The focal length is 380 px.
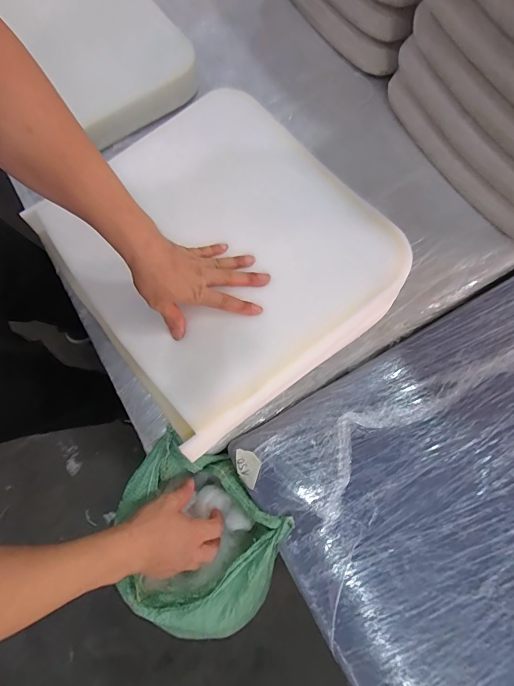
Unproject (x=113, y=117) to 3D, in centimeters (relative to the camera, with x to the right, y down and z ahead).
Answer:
(-29.4, -46.3, 77.8)

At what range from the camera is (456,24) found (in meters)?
0.542

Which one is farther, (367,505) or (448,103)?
(448,103)

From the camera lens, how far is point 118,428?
3.835ft

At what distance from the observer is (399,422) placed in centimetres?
56.9

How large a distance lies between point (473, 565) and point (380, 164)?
2.273 feet

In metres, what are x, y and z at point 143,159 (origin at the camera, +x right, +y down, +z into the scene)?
(-0.187, -0.301, 0.624)

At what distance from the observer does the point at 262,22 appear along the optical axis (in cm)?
84.4

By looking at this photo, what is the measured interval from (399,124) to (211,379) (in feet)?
2.086

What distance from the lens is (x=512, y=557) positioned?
513 mm

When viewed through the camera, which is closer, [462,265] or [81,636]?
[462,265]

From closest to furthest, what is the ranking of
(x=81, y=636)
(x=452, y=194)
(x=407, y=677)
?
(x=407, y=677)
(x=452, y=194)
(x=81, y=636)

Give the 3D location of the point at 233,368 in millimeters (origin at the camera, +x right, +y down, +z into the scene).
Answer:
(-32, 35, 514)

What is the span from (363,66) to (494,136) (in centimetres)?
35.5

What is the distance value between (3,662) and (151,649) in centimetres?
40.6

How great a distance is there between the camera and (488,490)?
538mm

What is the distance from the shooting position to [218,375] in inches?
19.97

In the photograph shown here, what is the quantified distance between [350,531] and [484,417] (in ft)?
0.856

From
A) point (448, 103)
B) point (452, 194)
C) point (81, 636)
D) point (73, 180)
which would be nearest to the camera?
point (73, 180)

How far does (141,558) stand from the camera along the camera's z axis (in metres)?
0.445

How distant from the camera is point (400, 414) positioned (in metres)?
0.574

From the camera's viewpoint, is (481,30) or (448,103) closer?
(481,30)

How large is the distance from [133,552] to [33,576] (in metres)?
0.104
